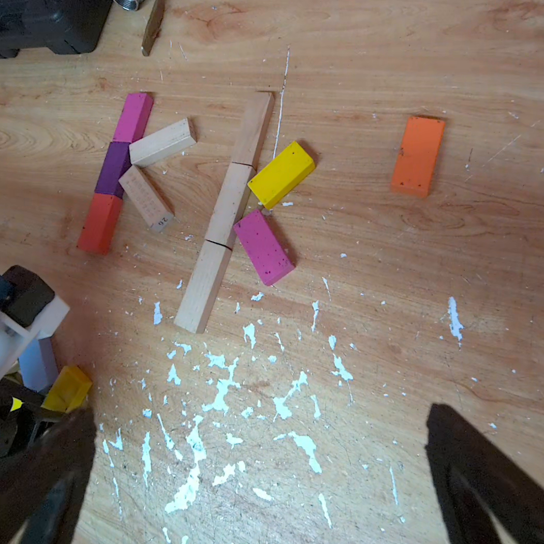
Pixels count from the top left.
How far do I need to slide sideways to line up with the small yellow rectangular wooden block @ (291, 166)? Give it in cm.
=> 2.4 cm to the right to line up with the small yellow rectangular wooden block @ (291, 166).
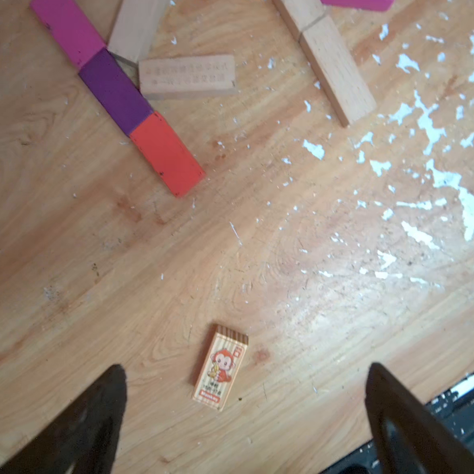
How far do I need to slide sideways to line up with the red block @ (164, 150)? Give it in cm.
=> 6.4 cm to the left to line up with the red block @ (164, 150).
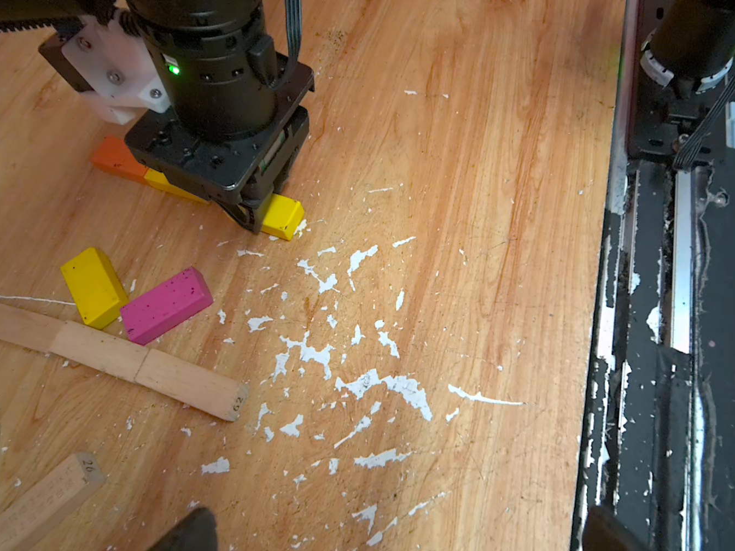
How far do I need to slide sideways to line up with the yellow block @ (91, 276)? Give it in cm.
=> 24.1 cm to the left to line up with the yellow block @ (91, 276).
